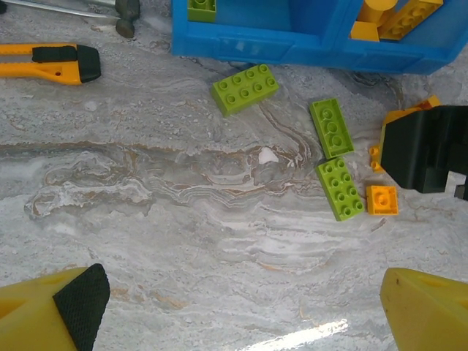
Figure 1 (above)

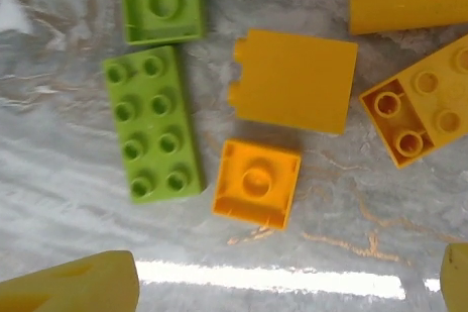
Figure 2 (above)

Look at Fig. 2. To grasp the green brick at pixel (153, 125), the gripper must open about 0.032 m.
